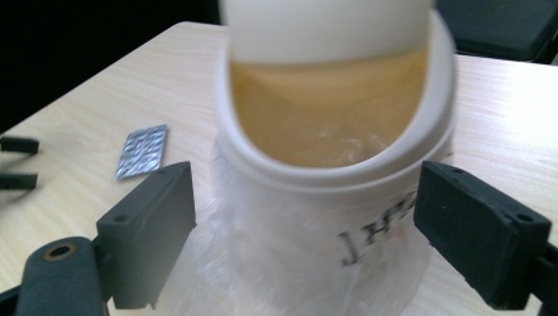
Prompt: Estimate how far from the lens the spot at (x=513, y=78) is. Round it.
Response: 35 centimetres.

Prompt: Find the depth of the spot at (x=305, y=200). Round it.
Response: 13 centimetres.

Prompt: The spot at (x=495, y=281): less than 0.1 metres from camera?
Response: Yes.

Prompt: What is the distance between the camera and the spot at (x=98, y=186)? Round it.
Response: 35 centimetres.

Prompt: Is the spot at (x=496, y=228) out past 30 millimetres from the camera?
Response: Yes.

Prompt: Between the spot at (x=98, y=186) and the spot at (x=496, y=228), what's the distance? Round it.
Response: 39 centimetres.

